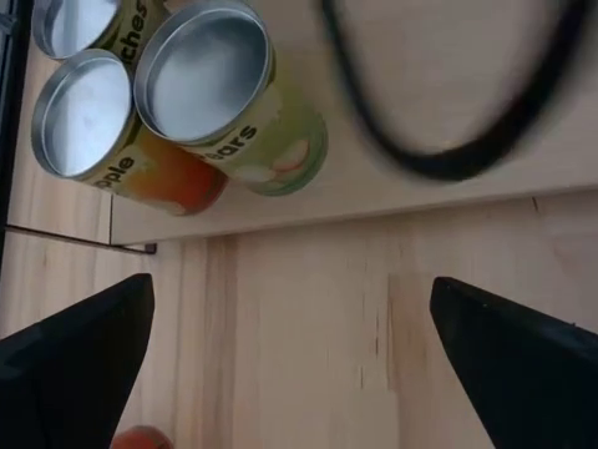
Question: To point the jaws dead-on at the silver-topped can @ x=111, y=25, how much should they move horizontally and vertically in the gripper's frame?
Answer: 9.1 centimeters to the left / 8.4 centimeters up

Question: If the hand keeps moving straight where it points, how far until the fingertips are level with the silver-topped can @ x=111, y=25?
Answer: around 13.4 centimeters

